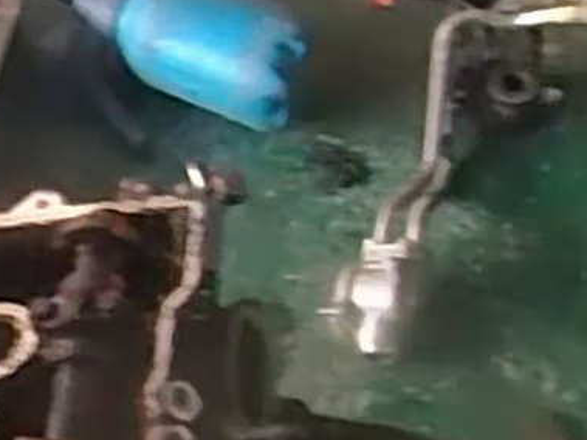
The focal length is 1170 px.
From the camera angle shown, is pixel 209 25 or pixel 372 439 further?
pixel 209 25

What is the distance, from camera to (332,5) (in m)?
1.410

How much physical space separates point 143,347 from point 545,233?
767mm

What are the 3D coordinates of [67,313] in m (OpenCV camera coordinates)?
(-0.100, 0.041, 0.514)

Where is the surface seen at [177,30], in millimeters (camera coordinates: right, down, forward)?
(-119, -195, 1205)

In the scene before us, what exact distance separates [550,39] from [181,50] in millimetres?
421

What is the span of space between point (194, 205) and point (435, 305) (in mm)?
635

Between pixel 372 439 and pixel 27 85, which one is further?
pixel 27 85

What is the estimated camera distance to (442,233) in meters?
1.169

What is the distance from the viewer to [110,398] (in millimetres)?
497

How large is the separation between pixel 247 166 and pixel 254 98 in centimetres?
9.9

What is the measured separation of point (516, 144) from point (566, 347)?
25.2 centimetres

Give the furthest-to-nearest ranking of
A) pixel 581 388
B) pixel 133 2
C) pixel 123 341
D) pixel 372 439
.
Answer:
pixel 133 2, pixel 581 388, pixel 372 439, pixel 123 341

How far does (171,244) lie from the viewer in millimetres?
565

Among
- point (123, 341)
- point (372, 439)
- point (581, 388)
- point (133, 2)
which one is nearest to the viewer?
point (123, 341)

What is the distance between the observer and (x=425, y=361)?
44.23 inches

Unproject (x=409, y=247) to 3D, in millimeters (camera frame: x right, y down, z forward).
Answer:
(109, 26, 1102)

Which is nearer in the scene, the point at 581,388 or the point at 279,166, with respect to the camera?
the point at 581,388

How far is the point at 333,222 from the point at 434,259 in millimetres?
148

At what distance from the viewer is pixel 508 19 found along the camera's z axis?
49.50 inches

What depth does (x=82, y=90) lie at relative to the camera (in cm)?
132.9

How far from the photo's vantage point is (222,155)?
1284mm

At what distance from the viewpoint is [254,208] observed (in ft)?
3.988
